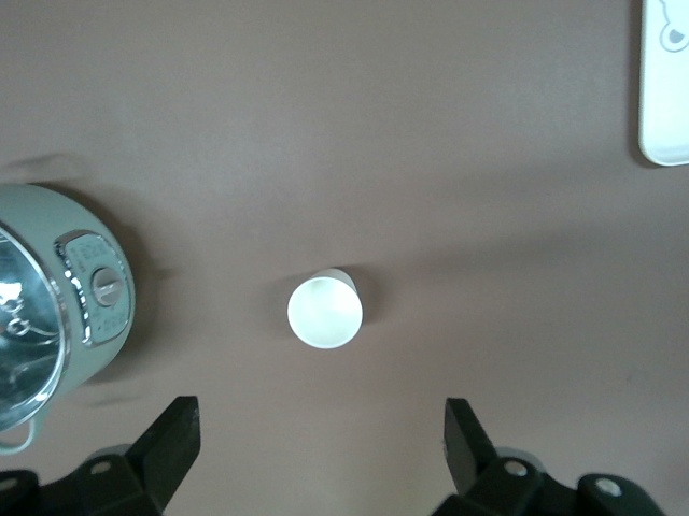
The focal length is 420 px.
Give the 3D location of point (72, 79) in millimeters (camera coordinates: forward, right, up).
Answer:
(467, -311, 208)

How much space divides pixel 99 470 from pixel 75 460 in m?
0.618

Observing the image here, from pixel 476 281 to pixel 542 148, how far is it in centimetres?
16.6

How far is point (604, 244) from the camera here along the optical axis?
0.483m

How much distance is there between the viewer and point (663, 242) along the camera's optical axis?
480mm

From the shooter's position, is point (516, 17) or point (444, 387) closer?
point (516, 17)

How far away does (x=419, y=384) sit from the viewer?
0.532 metres

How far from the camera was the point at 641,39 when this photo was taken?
0.435 m

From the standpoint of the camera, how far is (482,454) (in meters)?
0.114

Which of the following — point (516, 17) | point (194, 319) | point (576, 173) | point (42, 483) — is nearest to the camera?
point (516, 17)

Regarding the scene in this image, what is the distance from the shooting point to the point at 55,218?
1.392ft

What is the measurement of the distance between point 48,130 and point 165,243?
18.3cm

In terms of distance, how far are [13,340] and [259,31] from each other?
1.435ft

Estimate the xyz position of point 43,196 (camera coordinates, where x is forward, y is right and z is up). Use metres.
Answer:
(0.444, -0.327, 0.072)

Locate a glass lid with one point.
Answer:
(42, 300)

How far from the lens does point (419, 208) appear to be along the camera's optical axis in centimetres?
48.3

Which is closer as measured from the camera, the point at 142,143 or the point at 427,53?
the point at 427,53

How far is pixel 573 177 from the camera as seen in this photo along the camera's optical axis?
468 millimetres
